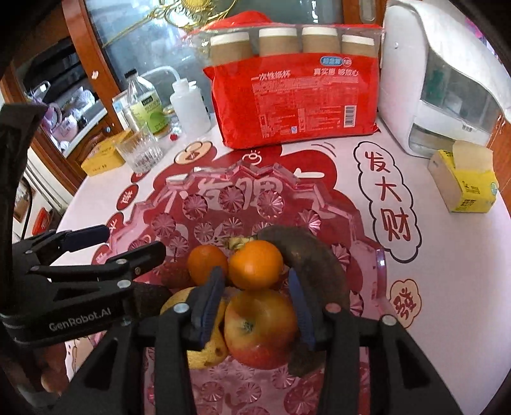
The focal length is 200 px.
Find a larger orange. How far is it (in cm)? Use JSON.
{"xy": [256, 267], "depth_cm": 13.1}
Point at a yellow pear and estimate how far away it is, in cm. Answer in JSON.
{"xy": [215, 352], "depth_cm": 11.8}
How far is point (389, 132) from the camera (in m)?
0.299
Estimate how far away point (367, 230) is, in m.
0.208
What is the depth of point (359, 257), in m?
0.136
